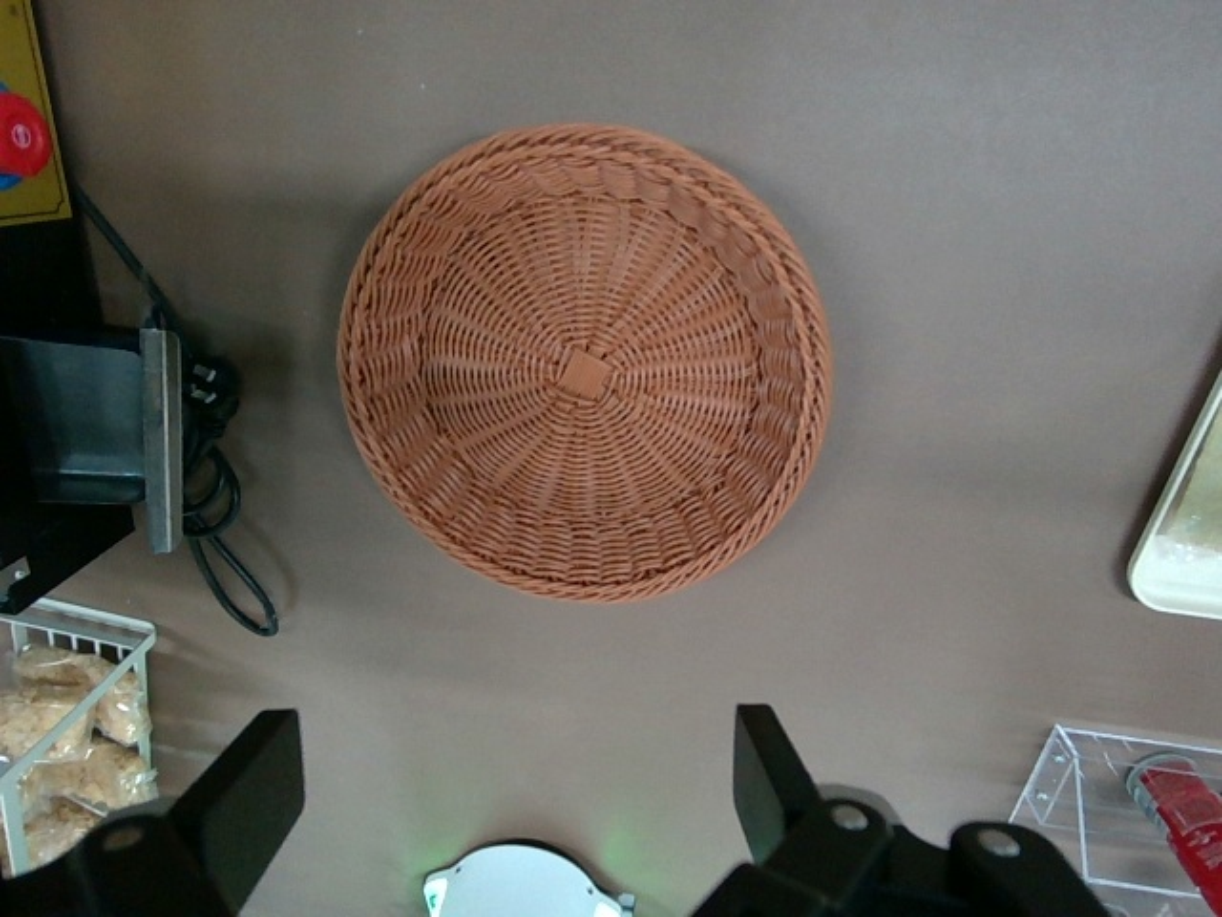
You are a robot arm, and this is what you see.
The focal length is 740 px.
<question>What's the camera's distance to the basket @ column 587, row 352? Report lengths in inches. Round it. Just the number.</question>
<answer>19</answer>
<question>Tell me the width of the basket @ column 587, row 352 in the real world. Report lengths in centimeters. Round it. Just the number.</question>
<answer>29</answer>
